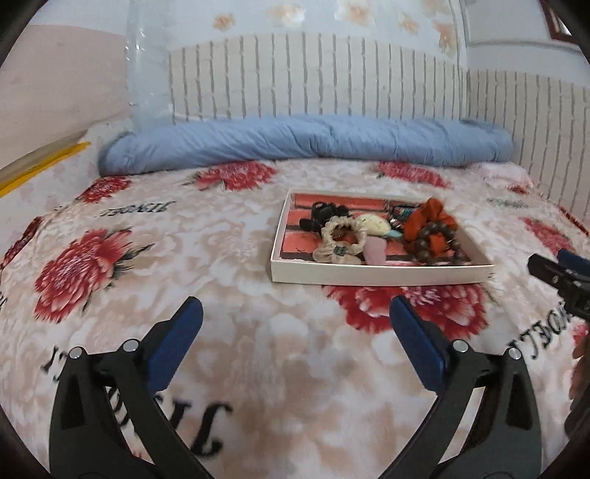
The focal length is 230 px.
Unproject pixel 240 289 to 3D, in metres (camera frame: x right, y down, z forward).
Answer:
(-0.065, 0.066, 0.266)

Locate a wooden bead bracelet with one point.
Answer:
[437, 243]

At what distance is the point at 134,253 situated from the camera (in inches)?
12.55

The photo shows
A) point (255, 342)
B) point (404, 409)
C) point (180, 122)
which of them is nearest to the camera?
point (404, 409)

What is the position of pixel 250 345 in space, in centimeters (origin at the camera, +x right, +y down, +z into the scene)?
(-4.4, 10.9, 20.5)

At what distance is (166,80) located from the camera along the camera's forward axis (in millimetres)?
884

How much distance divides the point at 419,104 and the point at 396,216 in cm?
112.5

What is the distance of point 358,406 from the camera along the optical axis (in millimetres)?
149

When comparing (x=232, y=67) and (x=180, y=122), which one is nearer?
(x=232, y=67)

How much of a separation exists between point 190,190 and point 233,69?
32.14 inches

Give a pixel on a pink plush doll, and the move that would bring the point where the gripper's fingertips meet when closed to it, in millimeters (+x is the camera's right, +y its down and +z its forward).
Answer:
(374, 235), offset (119, -34, 196)

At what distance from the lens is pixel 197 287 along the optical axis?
26.4cm

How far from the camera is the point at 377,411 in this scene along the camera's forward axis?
0.465 feet

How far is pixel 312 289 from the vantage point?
0.271m

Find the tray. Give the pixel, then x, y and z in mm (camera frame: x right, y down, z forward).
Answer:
[380,273], at (101, 45, 254)

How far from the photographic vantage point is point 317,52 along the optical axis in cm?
89.9

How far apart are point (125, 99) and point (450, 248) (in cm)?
146.5

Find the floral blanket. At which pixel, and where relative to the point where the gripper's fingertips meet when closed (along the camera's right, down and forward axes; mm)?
(207, 280), offset (-113, 24, 145)

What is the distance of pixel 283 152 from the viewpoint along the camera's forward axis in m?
0.770

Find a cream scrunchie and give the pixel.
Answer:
(337,243)

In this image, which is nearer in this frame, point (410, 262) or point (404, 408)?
point (404, 408)

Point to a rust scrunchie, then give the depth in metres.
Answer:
(428, 217), 0.322 metres

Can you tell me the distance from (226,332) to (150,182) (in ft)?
2.287
